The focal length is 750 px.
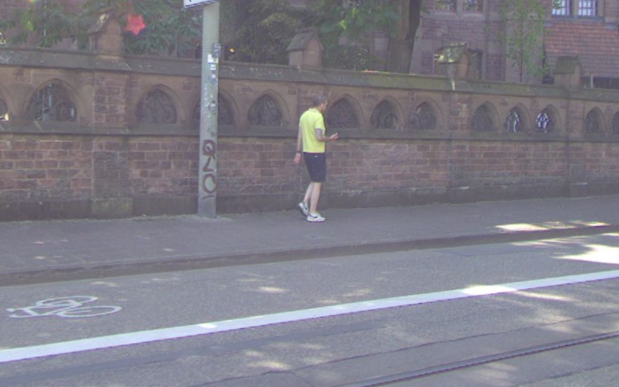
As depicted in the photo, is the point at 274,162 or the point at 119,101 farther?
the point at 274,162

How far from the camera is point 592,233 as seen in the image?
1184cm

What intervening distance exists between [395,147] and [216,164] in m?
3.69

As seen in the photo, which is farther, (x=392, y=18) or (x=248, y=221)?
(x=392, y=18)

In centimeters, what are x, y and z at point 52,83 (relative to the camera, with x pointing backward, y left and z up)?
(-982, 351, 143)

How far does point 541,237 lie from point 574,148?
6538mm

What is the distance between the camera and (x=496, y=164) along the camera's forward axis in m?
15.4

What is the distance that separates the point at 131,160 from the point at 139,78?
1.15 m

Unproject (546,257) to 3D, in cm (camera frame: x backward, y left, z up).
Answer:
(-915, -267, -68)

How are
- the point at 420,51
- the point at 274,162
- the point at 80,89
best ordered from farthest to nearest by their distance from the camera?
the point at 420,51
the point at 274,162
the point at 80,89

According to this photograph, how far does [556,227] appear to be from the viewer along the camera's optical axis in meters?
12.2

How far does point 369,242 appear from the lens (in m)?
9.91

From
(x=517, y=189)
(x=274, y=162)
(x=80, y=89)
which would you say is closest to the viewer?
(x=80, y=89)

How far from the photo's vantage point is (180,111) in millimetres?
10998

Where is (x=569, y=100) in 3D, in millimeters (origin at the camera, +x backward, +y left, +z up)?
(-16578, -5398, 1921)

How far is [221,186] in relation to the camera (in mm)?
11484

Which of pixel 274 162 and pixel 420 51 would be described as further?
pixel 420 51

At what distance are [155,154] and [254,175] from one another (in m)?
1.77

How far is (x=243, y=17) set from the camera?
66.4ft

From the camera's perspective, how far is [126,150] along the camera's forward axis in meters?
10.5

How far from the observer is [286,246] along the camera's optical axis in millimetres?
9120

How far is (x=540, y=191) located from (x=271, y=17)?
822 cm

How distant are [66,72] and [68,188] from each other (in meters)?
1.52
